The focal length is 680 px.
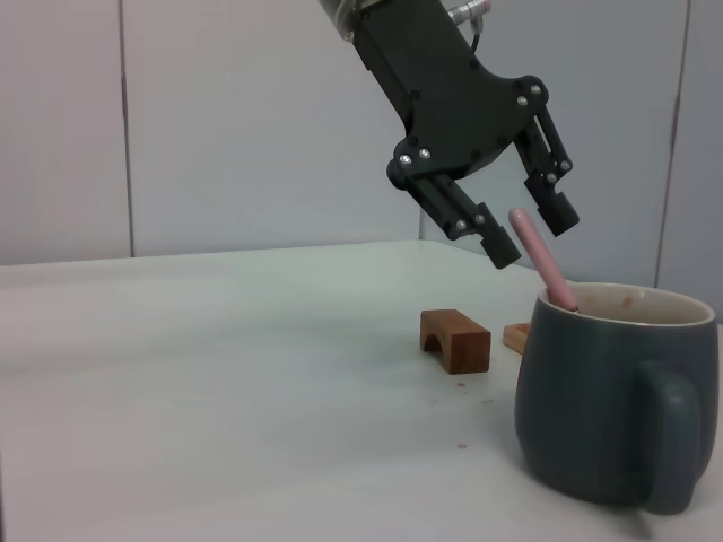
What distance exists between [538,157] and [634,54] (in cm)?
40.0

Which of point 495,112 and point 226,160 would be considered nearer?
point 495,112

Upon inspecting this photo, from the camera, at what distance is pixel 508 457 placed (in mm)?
355

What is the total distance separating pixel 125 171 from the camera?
0.81 meters

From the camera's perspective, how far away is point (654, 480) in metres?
0.26

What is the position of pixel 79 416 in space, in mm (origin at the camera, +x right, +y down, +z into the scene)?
(-161, 80, 385)

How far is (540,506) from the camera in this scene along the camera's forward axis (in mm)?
311

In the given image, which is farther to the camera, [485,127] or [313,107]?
[313,107]

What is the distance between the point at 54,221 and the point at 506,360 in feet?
1.81

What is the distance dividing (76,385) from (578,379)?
30.1 centimetres

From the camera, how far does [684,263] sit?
2.212 feet

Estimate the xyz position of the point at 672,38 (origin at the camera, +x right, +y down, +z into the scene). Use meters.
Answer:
(0.290, -0.224, 0.661)

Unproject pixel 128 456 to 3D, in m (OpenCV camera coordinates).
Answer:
(-0.119, 0.091, 0.341)

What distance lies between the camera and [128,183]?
2.658 feet

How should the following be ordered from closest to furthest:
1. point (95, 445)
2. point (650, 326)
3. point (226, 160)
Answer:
point (650, 326)
point (95, 445)
point (226, 160)

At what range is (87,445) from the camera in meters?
0.35

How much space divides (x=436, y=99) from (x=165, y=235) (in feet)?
1.89

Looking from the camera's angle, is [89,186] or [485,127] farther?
[89,186]

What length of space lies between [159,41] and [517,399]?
25.28 inches

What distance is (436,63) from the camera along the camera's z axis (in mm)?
342

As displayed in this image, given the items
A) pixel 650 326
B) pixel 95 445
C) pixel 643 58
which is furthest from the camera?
pixel 643 58

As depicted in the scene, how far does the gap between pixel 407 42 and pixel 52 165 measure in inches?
22.38

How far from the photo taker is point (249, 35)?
83.7 centimetres
